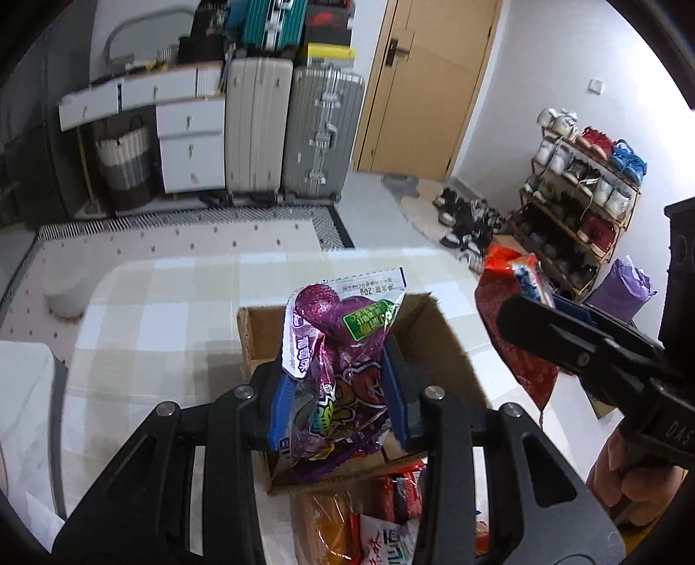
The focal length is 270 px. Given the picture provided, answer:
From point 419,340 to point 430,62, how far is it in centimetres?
247.7

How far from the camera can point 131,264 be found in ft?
1.44

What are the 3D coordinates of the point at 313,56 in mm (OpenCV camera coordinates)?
(-156, -1209, 1115)

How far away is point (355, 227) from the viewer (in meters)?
1.65

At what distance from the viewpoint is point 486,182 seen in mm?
2387

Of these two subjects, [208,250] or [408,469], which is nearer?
[408,469]

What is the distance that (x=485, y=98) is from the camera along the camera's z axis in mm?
2129

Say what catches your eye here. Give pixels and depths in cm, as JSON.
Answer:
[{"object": "purple candy bag", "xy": [339, 360], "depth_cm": 11.4}, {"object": "cardboard box", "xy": [438, 347], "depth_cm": 29.7}, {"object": "checked table", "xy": [165, 330], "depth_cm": 36.2}]

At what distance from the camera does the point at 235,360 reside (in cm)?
35.8

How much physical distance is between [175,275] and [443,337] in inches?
18.63

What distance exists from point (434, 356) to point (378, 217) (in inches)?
62.06

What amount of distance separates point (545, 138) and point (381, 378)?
7.524ft

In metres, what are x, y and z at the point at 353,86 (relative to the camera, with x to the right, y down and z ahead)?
(0.067, -1.015, 1.188)

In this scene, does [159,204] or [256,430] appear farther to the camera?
[159,204]

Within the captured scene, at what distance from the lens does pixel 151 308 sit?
15.02 inches

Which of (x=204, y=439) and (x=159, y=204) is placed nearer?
(x=204, y=439)

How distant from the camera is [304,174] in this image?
1572 mm

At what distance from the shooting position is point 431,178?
2.65 m
